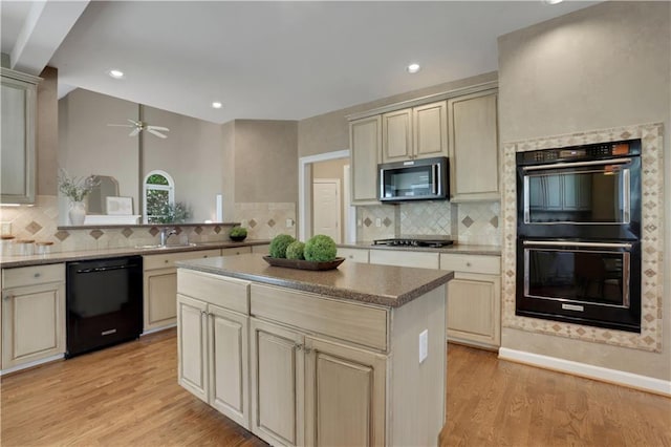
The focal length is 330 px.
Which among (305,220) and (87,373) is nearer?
(87,373)

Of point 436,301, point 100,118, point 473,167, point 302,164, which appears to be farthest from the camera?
point 100,118

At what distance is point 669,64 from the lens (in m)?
2.16

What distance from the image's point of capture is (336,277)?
1.54m

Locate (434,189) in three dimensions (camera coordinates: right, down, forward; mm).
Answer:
(1015, -349, 3355)

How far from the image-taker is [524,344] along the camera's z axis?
2.69 m

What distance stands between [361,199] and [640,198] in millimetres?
2543

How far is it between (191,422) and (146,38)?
9.51 ft

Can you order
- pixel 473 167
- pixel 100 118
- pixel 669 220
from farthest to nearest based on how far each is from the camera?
pixel 100 118 → pixel 473 167 → pixel 669 220

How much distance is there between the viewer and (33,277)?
2.59m

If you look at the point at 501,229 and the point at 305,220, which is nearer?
the point at 501,229

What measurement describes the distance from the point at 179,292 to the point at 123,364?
120 cm

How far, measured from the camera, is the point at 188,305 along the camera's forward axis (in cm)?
202

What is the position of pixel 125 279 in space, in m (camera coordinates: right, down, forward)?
(-2.00, 0.53, 3.12)

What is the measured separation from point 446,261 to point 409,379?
6.24 feet

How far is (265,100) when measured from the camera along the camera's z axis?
166 inches

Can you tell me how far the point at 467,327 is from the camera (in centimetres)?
299

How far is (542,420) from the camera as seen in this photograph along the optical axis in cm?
192

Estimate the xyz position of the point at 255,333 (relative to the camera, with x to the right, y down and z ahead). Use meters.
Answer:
(-0.40, 0.55, 1.63)

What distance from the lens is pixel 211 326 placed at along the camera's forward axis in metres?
1.87

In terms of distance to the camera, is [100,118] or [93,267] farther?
[100,118]

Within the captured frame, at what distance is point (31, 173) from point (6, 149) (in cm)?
24

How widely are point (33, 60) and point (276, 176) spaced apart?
2.92 metres
